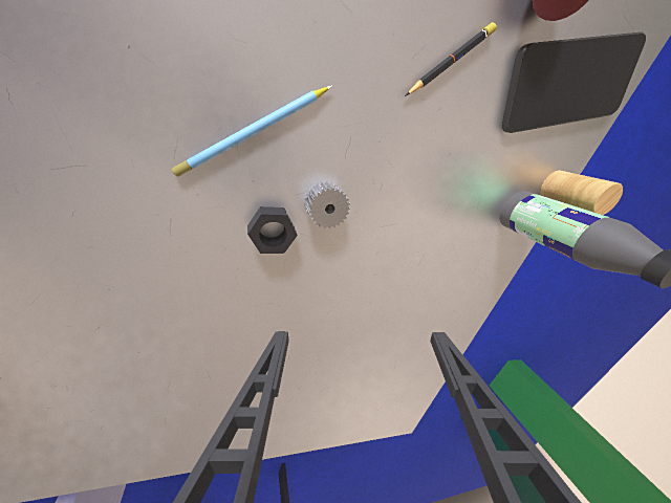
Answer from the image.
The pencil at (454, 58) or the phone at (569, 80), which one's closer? The pencil, it seems.
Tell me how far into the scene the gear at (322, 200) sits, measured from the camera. Estimated at 24 cm.
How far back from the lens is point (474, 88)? Its depth is about 25 cm.
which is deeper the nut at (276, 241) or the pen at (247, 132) The more distant is the nut.
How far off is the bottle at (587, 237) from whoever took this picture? Approximately 25 cm.
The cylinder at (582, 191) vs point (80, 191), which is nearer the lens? Point (80, 191) is closest.
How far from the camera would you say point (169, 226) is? It's about 23 cm away.
